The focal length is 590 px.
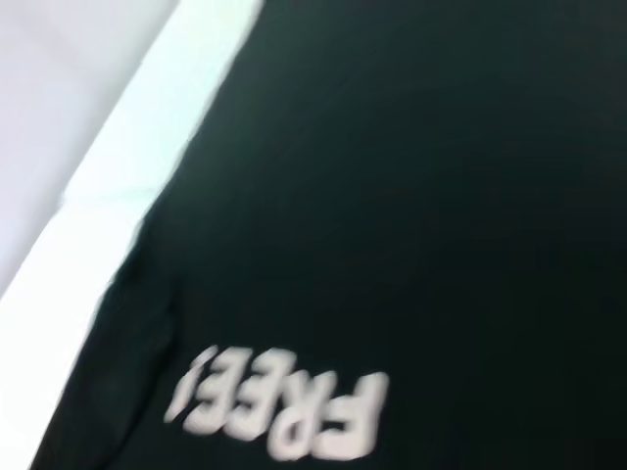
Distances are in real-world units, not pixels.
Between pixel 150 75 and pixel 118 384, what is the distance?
536 mm

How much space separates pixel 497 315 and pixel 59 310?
50.6 centimetres

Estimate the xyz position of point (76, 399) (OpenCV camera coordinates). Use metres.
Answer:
(-0.206, 0.138, 0.509)

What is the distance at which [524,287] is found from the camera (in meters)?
0.312

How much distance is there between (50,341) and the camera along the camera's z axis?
625 mm

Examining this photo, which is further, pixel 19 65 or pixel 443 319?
pixel 19 65

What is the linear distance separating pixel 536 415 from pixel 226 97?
50.7 centimetres

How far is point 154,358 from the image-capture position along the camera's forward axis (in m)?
0.478

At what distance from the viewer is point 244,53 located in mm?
711

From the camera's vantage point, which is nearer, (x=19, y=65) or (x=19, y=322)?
(x=19, y=322)

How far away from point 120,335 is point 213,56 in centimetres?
40.4

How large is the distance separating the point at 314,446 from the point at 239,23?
59.5 cm

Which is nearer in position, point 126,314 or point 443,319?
point 443,319

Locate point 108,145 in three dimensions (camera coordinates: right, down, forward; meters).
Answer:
(-0.293, -0.127, 0.830)

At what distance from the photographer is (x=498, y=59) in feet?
1.394

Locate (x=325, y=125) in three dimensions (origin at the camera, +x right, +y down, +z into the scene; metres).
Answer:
(0.005, -0.096, 0.516)

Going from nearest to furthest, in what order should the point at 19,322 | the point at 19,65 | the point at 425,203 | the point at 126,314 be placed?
the point at 425,203 → the point at 126,314 → the point at 19,322 → the point at 19,65

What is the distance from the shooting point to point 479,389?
297mm

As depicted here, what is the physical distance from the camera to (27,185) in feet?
2.681

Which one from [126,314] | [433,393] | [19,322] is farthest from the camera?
[19,322]

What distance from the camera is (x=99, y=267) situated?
64.6 centimetres

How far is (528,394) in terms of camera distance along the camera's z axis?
0.920 ft

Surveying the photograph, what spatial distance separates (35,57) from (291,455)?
2.331 ft
